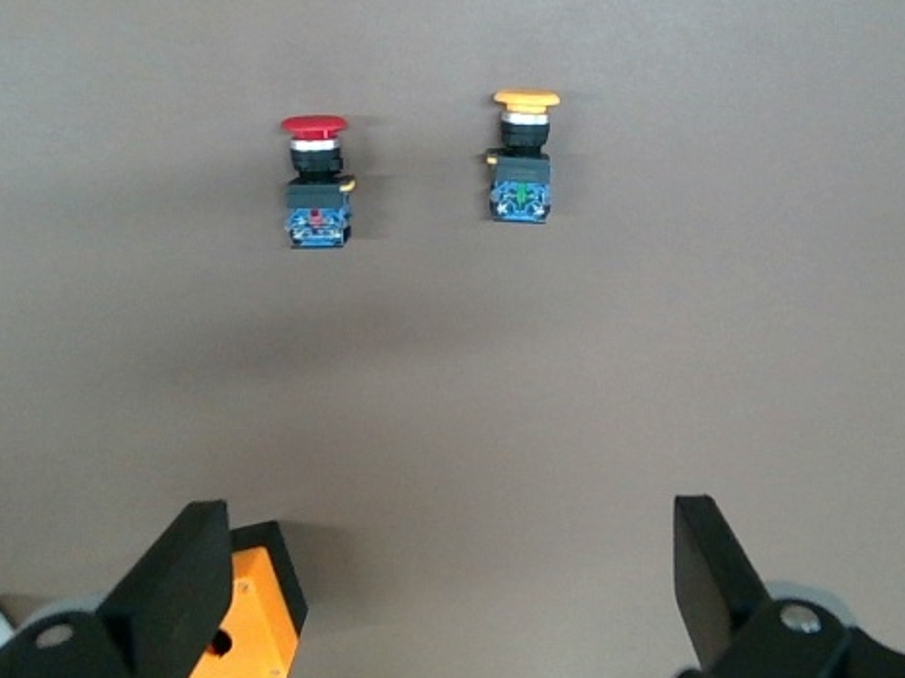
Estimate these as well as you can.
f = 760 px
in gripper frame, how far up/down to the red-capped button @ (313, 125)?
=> 9.2 centimetres up
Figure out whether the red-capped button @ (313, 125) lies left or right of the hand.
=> left
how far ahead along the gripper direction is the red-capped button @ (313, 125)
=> 28.9 centimetres
